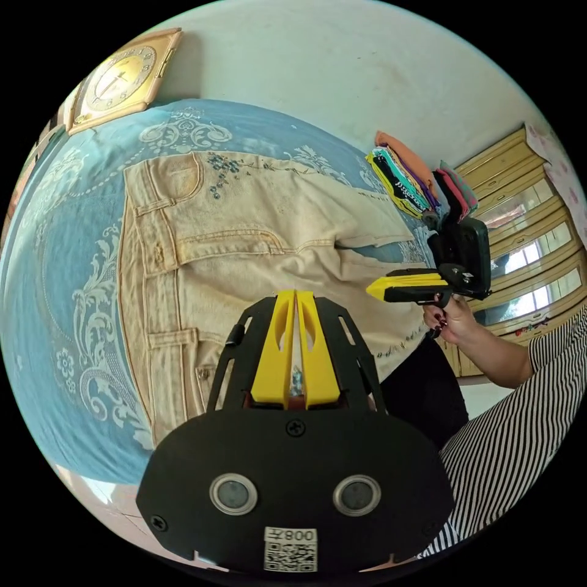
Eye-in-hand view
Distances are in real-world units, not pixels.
Point (331, 397) and point (187, 261) are 0.276 m apart.
Measured from the camera, point (277, 215) is 0.347 m away.
The camera sees point (186, 203) at a depth of 0.250 m.
Looking at point (245, 276) and point (331, 397), the one further back is point (245, 276).
Between point (277, 192) and point (187, 261), the one lying at greater depth is point (277, 192).
Point (243, 169) lies at roughly 0.333 m from the camera.
Taking depth into account, point (186, 203) and point (277, 215) are 0.189 m apart.
